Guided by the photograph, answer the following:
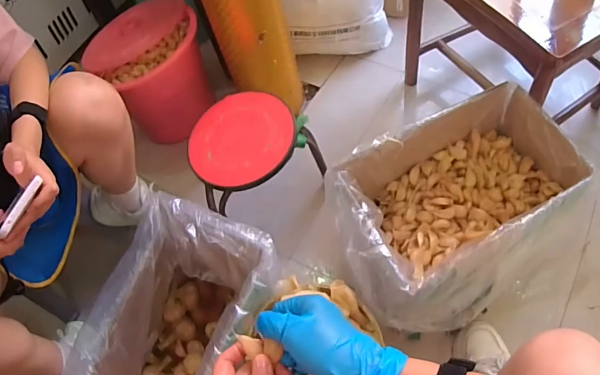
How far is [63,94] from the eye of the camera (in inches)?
23.55

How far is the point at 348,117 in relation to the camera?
3.757 feet

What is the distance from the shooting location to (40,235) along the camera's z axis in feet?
2.268

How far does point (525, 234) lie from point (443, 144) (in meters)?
0.254

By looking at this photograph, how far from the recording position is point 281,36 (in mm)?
942

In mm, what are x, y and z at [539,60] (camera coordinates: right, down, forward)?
(390, -219, 642)

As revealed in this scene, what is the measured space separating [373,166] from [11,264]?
0.689 metres

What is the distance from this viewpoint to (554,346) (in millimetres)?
343

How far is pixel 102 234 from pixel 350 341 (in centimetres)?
89.1

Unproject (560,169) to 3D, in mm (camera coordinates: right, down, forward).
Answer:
(456, -36, 686)

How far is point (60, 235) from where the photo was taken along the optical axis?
0.707 metres

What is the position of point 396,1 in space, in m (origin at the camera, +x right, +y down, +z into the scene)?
(0.265, -0.555, 1.213)

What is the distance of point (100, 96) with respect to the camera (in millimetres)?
628

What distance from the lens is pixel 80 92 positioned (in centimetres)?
61.0

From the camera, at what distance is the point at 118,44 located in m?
1.010
